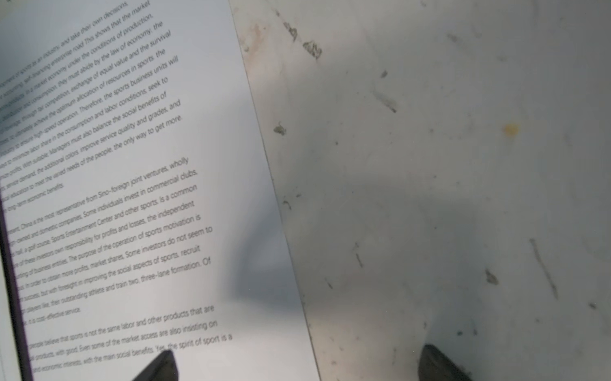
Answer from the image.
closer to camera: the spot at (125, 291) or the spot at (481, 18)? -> The spot at (481, 18).
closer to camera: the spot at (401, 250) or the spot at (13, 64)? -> The spot at (401, 250).
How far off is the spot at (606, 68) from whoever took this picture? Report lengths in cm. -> Approx. 8.8 centimetres.
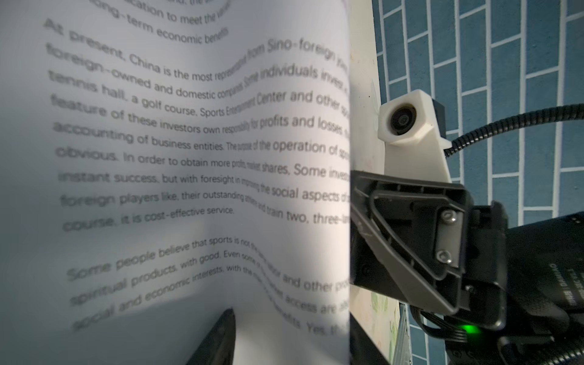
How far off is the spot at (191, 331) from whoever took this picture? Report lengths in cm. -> Approx. 8.0 centimetres.
